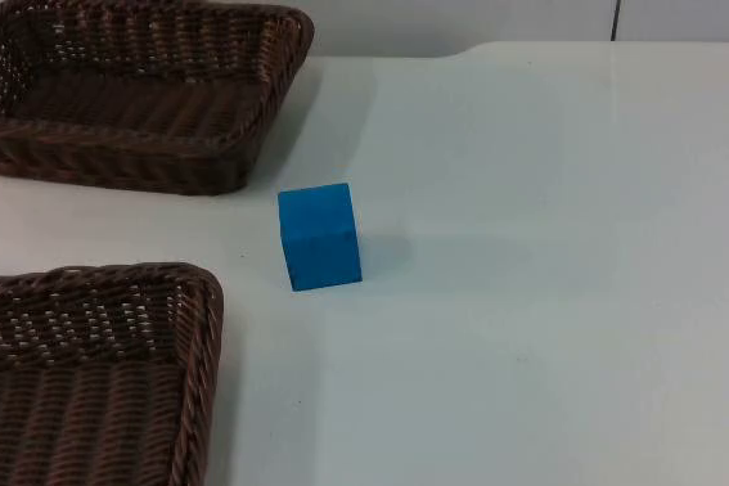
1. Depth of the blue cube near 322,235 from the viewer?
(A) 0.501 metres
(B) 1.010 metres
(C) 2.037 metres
(A) 0.501 metres
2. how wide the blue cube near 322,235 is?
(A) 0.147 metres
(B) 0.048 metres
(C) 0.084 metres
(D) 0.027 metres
(B) 0.048 metres
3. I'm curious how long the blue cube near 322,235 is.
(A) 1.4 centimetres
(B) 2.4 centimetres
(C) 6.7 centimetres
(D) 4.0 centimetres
(C) 6.7 centimetres
